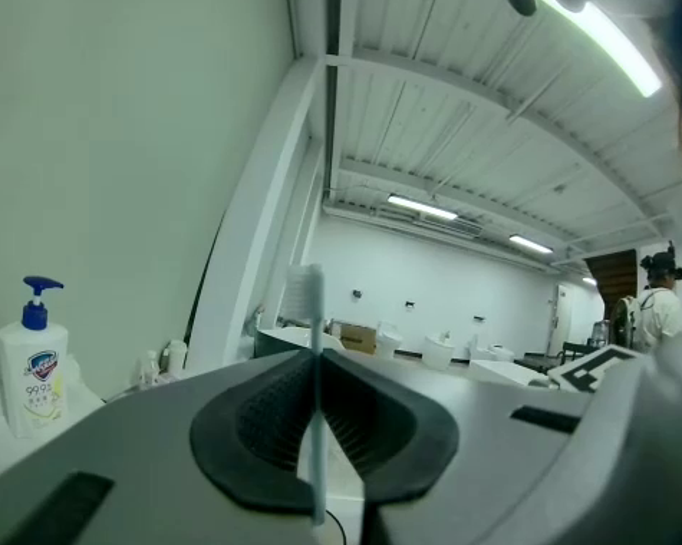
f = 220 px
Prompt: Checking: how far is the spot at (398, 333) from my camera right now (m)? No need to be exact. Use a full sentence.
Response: From where the picture was taken, the spot at (398, 333) is about 4.02 m away.

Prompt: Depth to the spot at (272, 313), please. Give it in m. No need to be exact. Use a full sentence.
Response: From where the picture was taken, the spot at (272, 313) is about 1.91 m away.

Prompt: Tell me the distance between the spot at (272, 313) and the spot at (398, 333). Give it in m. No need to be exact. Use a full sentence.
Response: In the real scene, the spot at (272, 313) and the spot at (398, 333) are separated by 2.82 m, point to point.

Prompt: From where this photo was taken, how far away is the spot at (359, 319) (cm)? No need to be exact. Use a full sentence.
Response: The z-distance from the camera to the spot at (359, 319) is 397 cm.

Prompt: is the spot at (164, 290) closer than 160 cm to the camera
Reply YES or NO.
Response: YES

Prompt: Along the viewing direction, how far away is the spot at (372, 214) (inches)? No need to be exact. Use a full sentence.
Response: The spot at (372, 214) lies at roughly 153 in from the camera.

